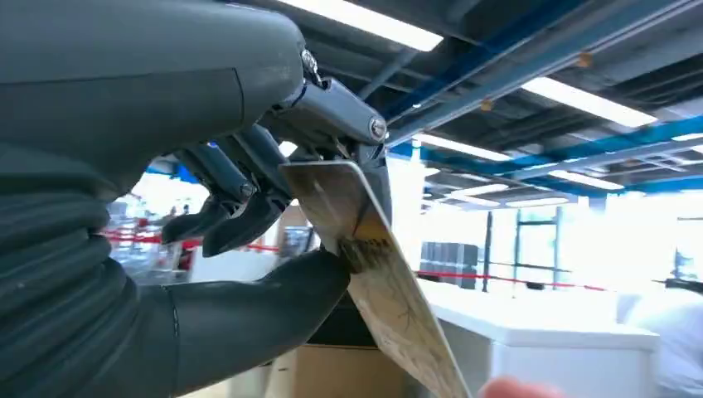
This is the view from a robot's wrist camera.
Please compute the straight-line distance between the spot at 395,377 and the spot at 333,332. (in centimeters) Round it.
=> Roughly 16 centimeters
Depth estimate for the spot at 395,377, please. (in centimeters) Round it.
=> Roughly 71 centimeters
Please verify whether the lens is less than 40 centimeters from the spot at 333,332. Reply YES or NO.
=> NO
